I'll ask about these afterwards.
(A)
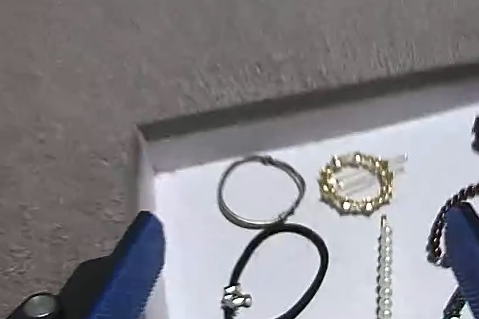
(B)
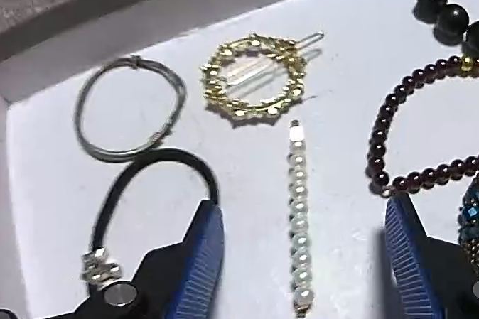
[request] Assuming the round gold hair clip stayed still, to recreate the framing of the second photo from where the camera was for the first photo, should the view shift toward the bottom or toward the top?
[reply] toward the bottom
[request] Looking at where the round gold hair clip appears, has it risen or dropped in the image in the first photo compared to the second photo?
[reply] dropped
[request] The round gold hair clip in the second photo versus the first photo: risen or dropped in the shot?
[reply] risen
